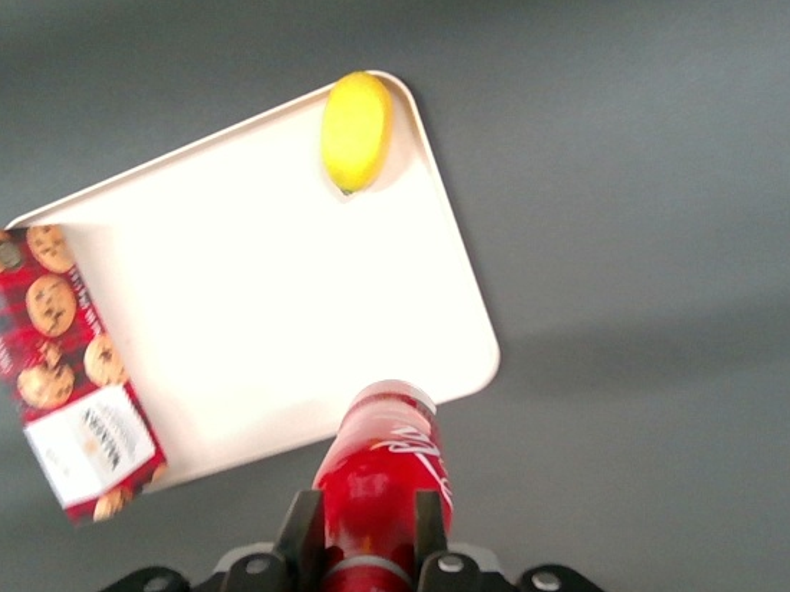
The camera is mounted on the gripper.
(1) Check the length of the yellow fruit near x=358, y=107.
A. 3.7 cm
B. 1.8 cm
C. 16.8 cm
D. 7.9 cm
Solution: D
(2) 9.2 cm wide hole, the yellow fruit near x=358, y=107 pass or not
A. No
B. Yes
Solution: B
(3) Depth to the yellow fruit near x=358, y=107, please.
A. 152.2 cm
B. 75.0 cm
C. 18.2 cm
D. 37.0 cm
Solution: D
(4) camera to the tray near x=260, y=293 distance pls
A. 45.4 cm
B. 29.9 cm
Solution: A
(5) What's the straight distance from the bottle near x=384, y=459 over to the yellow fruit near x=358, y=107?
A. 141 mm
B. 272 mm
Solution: B
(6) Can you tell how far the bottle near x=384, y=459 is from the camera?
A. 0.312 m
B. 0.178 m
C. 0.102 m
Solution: B
